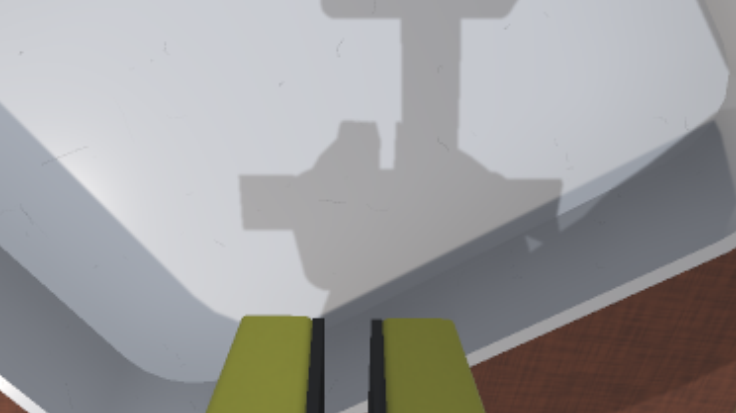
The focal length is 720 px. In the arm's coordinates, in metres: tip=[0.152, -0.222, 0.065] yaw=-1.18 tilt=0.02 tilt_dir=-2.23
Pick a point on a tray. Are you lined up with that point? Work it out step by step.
Tray: pixel (313, 18)
Spot straight below the gripper: (347, 17)
Error right in the picture ≈ -0.010 m
Error up in the picture ≈ 0.000 m
Picture right, in the arm's axes = (cos(yaw), sin(yaw)) = (cos(-1.18), sin(-1.18)) = (0.381, -0.925)
Picture up, in the arm's axes = (-sin(yaw), cos(yaw)) = (0.925, 0.381)
Move = error right * picture right + error up * picture up = -0.010 * (0.381, -0.925) + 0.000 * (0.925, 0.381) = (-0.004, 0.009) m
Target = tip + move = (0.152, -0.222) + (-0.004, 0.009) = (0.148, -0.213) m
Distance to move = sqrt((-0.004)^2 + 0.009^2) = 0.010 m
Lined up (within 0.02 m)? 0.010 < 0.02, so yes
